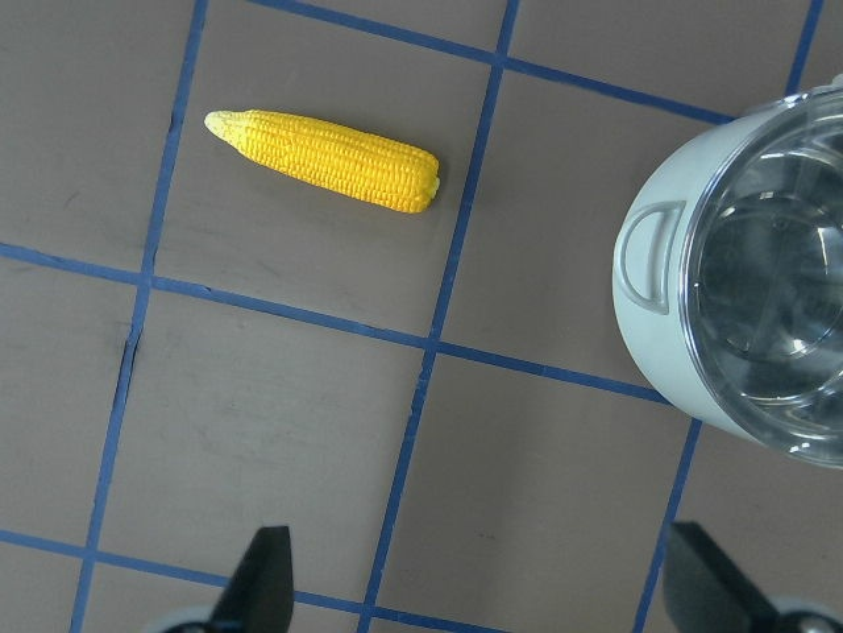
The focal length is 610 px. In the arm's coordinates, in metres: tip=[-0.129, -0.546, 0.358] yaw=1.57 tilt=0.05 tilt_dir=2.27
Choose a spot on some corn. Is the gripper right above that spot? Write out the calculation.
Corn: at (370, 168)
Spot straight below the gripper: (423, 356)
Error right in the image ≈ -0.039 m
Error up in the image ≈ 0.148 m
Image right, in the arm's axes = (cos(yaw), sin(yaw)) = (cos(1.57), sin(1.57)) = (0.001, 1.000)
Image up, in the arm's axes = (-sin(yaw), cos(yaw)) = (-1.000, 0.001)
Move = error right · image right + error up · image up = -0.039 · (0.001, 1.000) + 0.148 · (-1.000, 0.001) = (-0.148, -0.039) m
New position = tip + move = (-0.129, -0.546) + (-0.148, -0.039) = (-0.277, -0.585) m
Length of the move = √((-0.148)² + (-0.039)²) = 0.153 m
Lined up (within 0.02 m)? 0.153 ≥ 0.02, so no
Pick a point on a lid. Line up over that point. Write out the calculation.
Lid: at (761, 256)
Spot straight below the gripper: (423, 356)
Error right in the image ≈ 0.267 m
Error up in the image ≈ 0.081 m
Image right, in the arm's axes = (cos(yaw), sin(yaw)) = (cos(1.57), sin(1.57)) = (0.001, 1.000)
Image up, in the arm's axes = (-sin(yaw), cos(yaw)) = (-1.000, 0.001)
Move = error right · image right + error up · image up = 0.267 · (0.001, 1.000) + 0.081 · (-1.000, 0.001) = (-0.081, 0.267) m
New position = tip + move = (-0.129, -0.546) + (-0.081, 0.267) = (-0.210, -0.279) m
Length of the move = √((-0.081)² + 0.267²) = 0.279 m
Lined up before the move (within 0.02 m)? 0.279 ≥ 0.02, so no
